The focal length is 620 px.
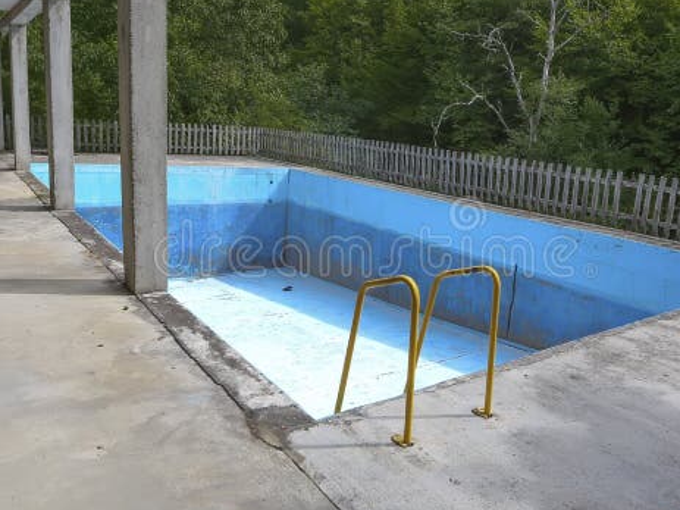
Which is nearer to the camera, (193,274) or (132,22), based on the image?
(132,22)

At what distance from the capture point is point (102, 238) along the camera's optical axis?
8.19 metres

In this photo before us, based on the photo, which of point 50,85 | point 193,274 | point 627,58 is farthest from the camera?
point 627,58

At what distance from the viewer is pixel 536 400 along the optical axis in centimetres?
394

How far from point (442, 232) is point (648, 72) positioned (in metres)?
10.4

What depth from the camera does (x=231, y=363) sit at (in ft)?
14.1

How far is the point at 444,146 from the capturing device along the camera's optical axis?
23890 mm

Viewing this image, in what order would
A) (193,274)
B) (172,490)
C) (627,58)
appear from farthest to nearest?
(627,58), (193,274), (172,490)

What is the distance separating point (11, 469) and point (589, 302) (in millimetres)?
8097

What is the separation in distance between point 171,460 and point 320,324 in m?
7.75

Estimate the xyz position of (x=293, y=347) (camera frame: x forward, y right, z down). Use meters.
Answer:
(9.60, -0.70, 1.41)

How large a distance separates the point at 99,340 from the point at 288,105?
889 inches

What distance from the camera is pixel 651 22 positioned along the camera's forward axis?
17940 mm

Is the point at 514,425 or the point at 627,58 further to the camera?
the point at 627,58

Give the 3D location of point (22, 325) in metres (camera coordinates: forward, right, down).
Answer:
(4.92, -2.42, 0.54)

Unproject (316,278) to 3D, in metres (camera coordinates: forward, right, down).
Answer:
(14.35, -0.52, 0.53)

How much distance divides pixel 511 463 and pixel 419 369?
559cm

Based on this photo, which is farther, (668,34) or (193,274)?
(668,34)

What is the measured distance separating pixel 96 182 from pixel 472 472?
13246 mm

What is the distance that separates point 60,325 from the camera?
4962 mm

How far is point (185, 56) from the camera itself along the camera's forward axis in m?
20.9

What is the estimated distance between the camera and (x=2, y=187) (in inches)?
475

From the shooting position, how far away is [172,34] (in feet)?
67.2
